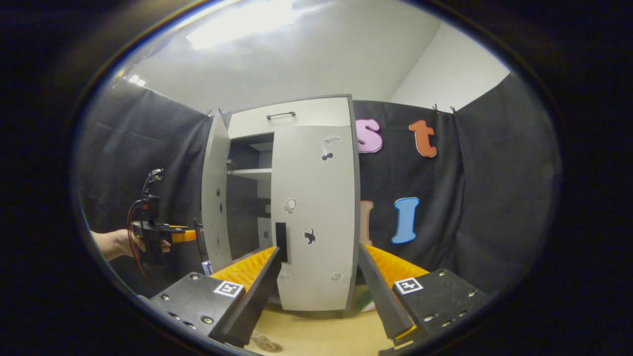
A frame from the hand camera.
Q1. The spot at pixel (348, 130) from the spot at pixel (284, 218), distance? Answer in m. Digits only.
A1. 0.386

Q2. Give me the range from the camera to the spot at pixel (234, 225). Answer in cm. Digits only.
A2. 59.7

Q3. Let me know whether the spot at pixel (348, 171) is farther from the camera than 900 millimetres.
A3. nope

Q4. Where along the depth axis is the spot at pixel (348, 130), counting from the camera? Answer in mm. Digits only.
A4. 496

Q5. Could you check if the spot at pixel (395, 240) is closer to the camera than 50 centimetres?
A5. nope

